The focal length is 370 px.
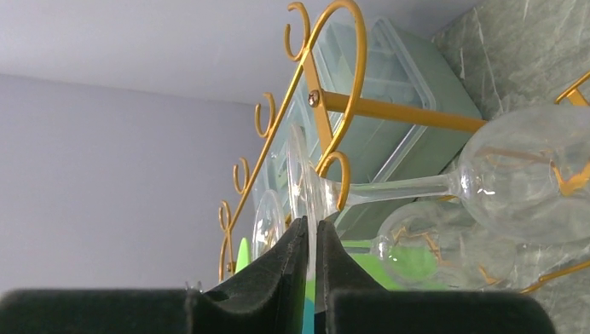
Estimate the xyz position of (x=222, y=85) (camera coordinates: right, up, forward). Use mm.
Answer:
(-163, 184, 862)

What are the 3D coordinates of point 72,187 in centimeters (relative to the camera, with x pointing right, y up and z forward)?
(-46.0, -4.2, 80.4)

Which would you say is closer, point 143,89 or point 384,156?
point 384,156

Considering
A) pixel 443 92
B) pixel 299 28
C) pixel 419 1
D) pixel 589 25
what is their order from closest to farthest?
pixel 589 25
pixel 443 92
pixel 419 1
pixel 299 28

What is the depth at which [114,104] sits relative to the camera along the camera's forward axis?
86.1 centimetres

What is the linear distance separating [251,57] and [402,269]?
1.935 ft

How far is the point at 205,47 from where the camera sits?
707mm

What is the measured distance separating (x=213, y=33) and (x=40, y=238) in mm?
533

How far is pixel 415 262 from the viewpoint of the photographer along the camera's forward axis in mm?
250

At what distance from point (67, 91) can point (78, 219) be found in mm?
274

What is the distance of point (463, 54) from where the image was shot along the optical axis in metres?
0.533

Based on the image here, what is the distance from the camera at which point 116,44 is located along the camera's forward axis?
70.0 centimetres

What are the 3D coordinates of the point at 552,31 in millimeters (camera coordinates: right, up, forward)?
(300, 158, 407)

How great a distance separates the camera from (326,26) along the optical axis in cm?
50.9

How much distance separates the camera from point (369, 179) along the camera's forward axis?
0.532 metres

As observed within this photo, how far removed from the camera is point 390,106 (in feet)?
0.709

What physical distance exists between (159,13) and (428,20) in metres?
0.427

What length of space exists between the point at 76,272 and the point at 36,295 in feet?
2.874

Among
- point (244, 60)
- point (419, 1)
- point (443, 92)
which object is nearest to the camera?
point (443, 92)

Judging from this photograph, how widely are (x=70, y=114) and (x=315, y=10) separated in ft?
1.904

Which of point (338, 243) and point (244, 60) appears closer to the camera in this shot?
point (338, 243)

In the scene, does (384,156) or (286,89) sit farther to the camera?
(286,89)

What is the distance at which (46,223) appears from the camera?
30.61 inches
